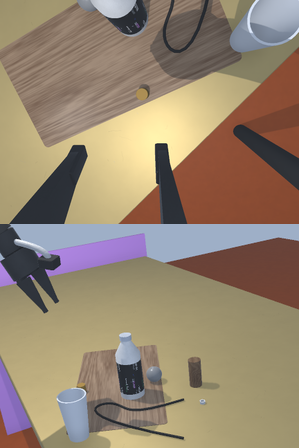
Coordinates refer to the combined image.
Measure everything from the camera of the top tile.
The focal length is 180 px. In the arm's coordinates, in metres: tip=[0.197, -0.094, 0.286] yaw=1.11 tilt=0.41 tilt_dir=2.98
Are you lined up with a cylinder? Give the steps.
Cylinder: pixel (142, 94)
Where the gripper would land: (157, 105)
Gap right in the picture ≈ -0.025 m
Gap up in the picture ≈ 0.024 m
Picture right, in the arm's axes = (cos(yaw), sin(yaw)) = (cos(1.11), sin(1.11)) = (0.445, 0.896)
Picture up, in the arm's axes = (-sin(yaw), cos(yaw)) = (-0.896, 0.445)
Move = gap right × picture right + gap up × picture up = -0.025 × (0.445, 0.896) + 0.024 × (-0.896, 0.445) = (-0.033, -0.012) m
New position = tip + move = (0.197, -0.094) + (-0.033, -0.012) = (0.164, -0.106) m
Length of the move = √((-0.033)² + (-0.012)²) = 0.035 m
Lined up (within 0.02 m)? 0.035 ≥ 0.02, so no
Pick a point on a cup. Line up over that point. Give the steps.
Cup: pixel (266, 25)
Where the gripper would land: (157, 105)
Gap right in the picture ≈ 0.178 m
Gap up in the picture ≈ 0.129 m
Picture right, in the arm's axes = (cos(yaw), sin(yaw)) = (cos(1.11), sin(1.11)) = (0.445, 0.896)
Picture up, in the arm's axes = (-sin(yaw), cos(yaw)) = (-0.896, 0.445)
Move = gap right × picture right + gap up × picture up = 0.178 × (0.445, 0.896) + 0.129 × (-0.896, 0.445) = (-0.036, 0.217) m
New position = tip + move = (0.197, -0.094) + (-0.036, 0.217) = (0.161, 0.123) m
Length of the move = √((-0.036)² + 0.217²) = 0.220 m
Lined up to begin with (within 0.02 m)? 0.220 ≥ 0.02, so no
